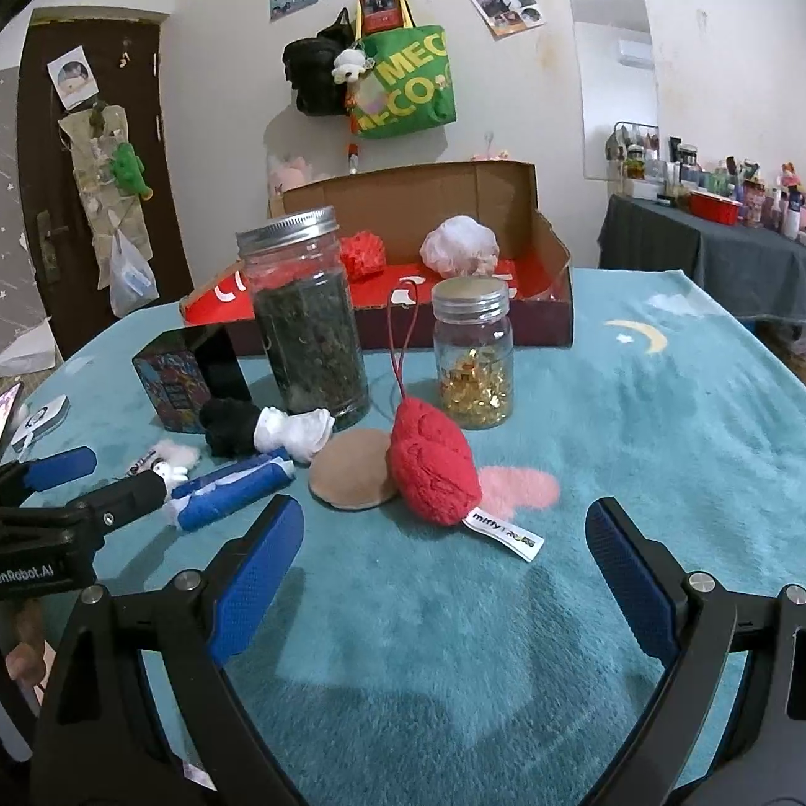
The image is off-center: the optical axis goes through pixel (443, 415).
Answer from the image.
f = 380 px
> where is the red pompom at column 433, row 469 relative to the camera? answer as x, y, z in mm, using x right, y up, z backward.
(-3, -29, -149)
